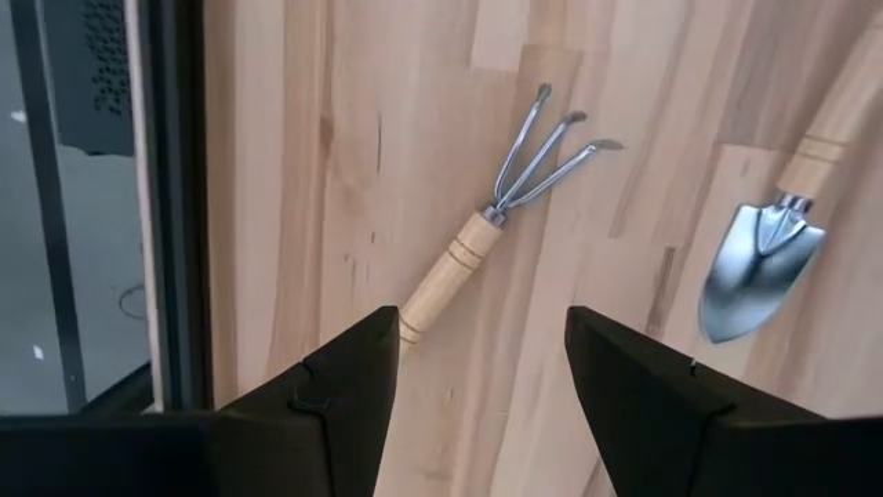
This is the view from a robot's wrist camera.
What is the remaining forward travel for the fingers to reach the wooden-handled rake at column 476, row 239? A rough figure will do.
11 centimetres
